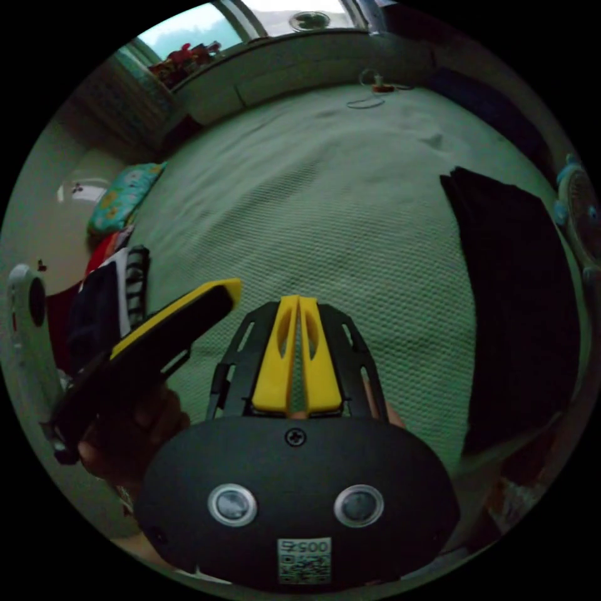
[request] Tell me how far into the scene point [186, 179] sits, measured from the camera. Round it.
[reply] Approx. 48 cm.
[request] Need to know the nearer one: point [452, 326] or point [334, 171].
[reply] Point [452, 326].
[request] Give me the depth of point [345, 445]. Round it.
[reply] Approx. 4 cm.
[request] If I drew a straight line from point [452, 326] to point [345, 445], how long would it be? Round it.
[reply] Approx. 21 cm.
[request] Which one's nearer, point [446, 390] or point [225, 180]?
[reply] Point [446, 390].
